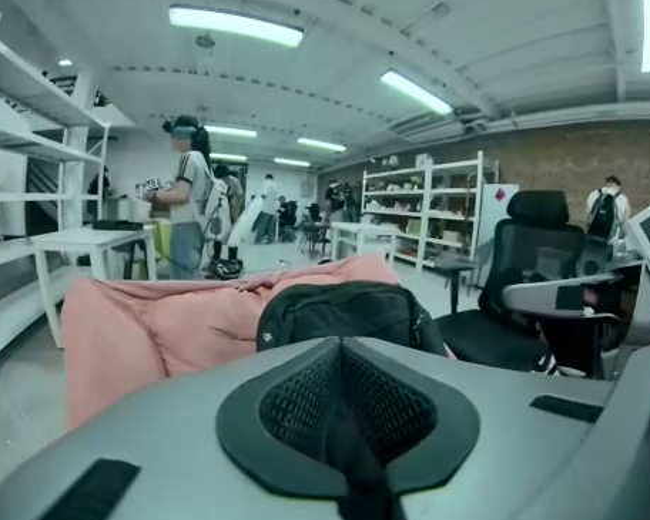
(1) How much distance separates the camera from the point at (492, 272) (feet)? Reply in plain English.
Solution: The depth at the point at (492, 272) is 3.6ft.
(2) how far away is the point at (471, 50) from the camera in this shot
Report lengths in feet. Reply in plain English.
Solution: Along the camera's viewing axis, the point at (471, 50) is 4.7ft out.
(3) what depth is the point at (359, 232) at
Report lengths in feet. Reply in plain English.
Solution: The photo places the point at (359, 232) at a depth of 8.0ft.
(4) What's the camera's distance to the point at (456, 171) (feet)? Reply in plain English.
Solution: In camera coordinates, the point at (456, 171) has a depth of 10.8ft.
